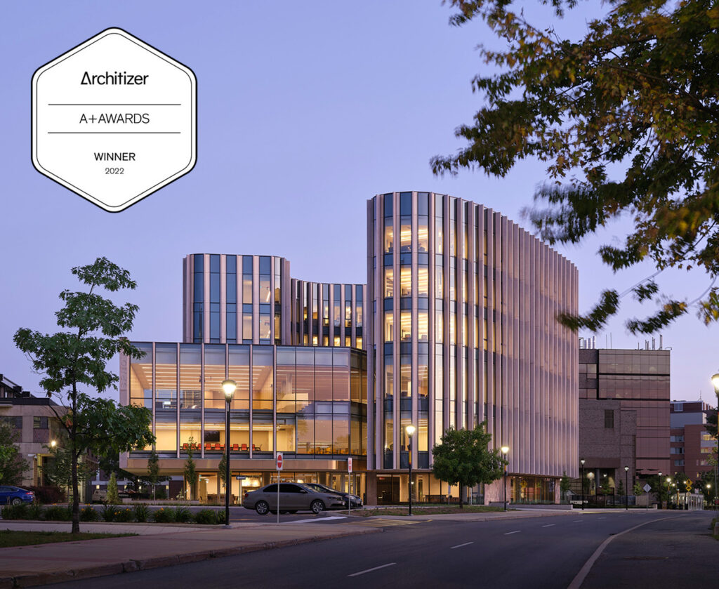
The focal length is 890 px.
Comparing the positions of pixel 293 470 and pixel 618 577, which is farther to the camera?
pixel 293 470

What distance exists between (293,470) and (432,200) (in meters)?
23.3

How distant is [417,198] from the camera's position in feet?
227

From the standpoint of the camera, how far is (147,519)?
32688 mm

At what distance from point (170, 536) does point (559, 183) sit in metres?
18.5

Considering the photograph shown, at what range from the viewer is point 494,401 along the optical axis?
72.9 meters

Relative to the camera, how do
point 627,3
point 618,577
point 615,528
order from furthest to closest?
point 615,528
point 618,577
point 627,3

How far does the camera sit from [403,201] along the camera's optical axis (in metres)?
69.1

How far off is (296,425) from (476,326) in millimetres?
16343

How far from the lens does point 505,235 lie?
7631 cm

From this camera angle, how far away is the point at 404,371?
2680 inches

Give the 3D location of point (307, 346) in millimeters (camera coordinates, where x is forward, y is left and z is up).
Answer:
(70125, 4106, -4078)

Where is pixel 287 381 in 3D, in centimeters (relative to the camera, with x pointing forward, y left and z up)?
(6856, 552, -668)

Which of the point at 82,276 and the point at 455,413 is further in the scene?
the point at 455,413

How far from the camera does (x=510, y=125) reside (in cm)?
1041

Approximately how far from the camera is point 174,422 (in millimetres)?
66312

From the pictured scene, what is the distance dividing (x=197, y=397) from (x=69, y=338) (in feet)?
142

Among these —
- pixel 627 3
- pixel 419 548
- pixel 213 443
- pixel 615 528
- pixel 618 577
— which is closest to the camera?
pixel 627 3

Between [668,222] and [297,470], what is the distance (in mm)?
63589

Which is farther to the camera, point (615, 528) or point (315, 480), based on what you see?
point (315, 480)

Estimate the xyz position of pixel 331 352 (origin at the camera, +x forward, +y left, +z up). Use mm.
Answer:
(69688, 2218, -4546)

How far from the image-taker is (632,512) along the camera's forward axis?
79812 millimetres

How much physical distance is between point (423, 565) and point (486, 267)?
5622cm
